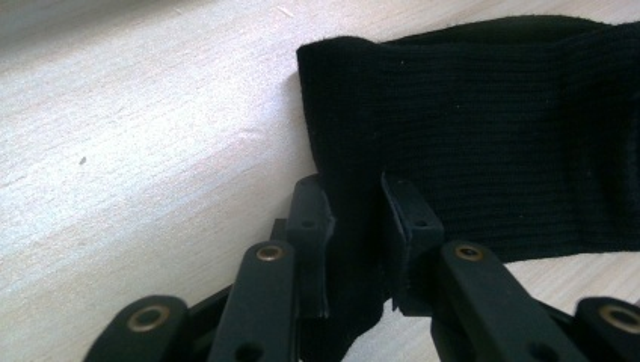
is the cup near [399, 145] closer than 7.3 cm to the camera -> No cup in view, so I can't say.
At which pixel can you see the cloth, and how far away, in cm? -> [483, 142], 10 cm
